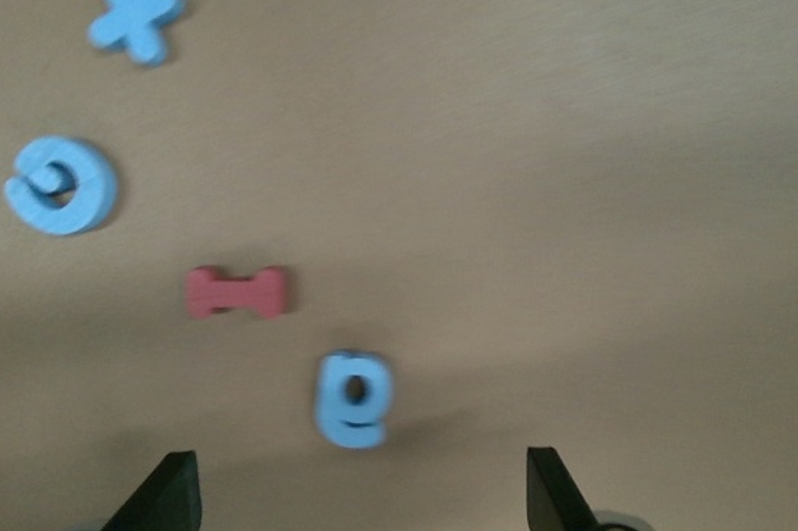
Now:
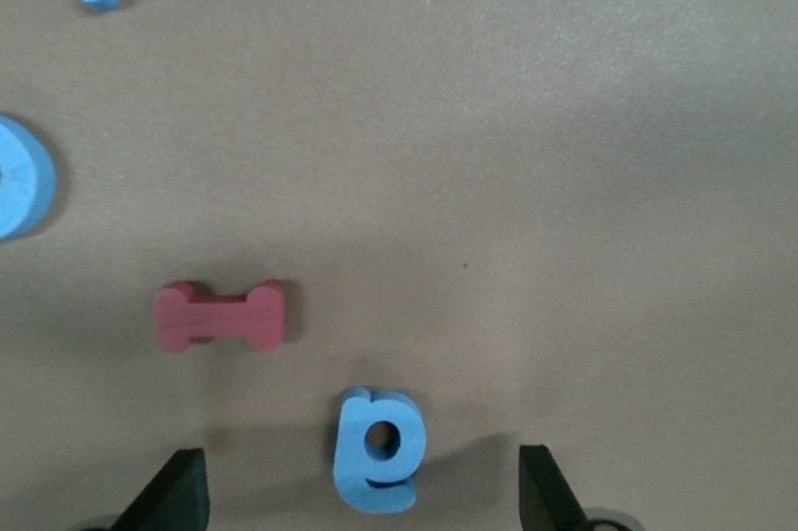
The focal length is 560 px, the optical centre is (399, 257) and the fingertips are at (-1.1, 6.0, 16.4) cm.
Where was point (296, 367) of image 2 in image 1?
[292, 332]
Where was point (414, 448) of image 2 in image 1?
[382, 397]
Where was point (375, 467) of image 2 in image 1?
[350, 411]
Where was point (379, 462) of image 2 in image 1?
[354, 407]
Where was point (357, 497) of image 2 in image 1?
[335, 433]
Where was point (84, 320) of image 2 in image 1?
[132, 293]
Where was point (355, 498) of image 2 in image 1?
[333, 435]
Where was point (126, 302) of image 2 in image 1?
[164, 280]
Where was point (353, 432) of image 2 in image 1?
[333, 383]
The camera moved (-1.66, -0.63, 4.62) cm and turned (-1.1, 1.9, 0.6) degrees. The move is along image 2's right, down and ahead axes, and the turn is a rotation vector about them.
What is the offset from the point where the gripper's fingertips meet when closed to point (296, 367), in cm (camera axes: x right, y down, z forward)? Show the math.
Same point in image 1: (292, 332)
Lens distortion: small
Without the rotation = (292, 332) rotated by (1.1, -1.9, -0.6) degrees = (274, 323)
Disparity in y = 323 - 367 = -44 px
Pixels from centre = 323 - 257 = 66 px
Depth = (focal length * move down - pixels from centre * move ahead) / disparity = (560 * (-0.63) - 66 * 4.62) / (-44) = (-352.8 - 304.92) / (-44) = -657.72 / (-44) = 14.9 cm
Right of the camera = (x - centre x) * depth / focal length = (296 - 399) * 14.9 / 560 = -2.7 cm
Down from the camera = (y - centre y) * depth / focal length = (367 - 257) * 14.9 / 560 = 2.9 cm
From the fingertips = (right, down, depth) - fingertips = (-2.7, 2.9, 14.9) - (-1.1, 6.0, 16.4) = (-1.6, -3.1, -1.5) cm
Is that point where the fingertips would close? no
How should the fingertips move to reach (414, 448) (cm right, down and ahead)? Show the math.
Same point in image 1: (382, 397)
Lens distortion: small
Without the rotation = (382, 397) rotated by (1.1, -1.9, -0.6) degrees = (365, 386)
Disparity in y = 386 - 448 = -62 px
Pixels from centre = 386 - 257 = 129 px
Depth = (focal length * move down - pixels from centre * move ahead) / disparity = (560 * (-0.63) - 129 * 4.62) / (-62) = (-352.8 - 595.98) / (-62) = -948.78 / (-62) = 15.3 cm
Right of the camera = (x - centre x) * depth / focal length = (414 - 399) * 15.3 / 560 = 0.4 cm
Down from the camera = (y - centre y) * depth / focal length = (448 - 257) * 15.3 / 560 = 5.2 cm
From the fingertips = (right, down, depth) - fingertips = (0.4, 5.2, 15.3) - (-1.1, 6.0, 16.4) = (1.5, -0.8, -1.1) cm
Is that point where the fingertips would close? yes
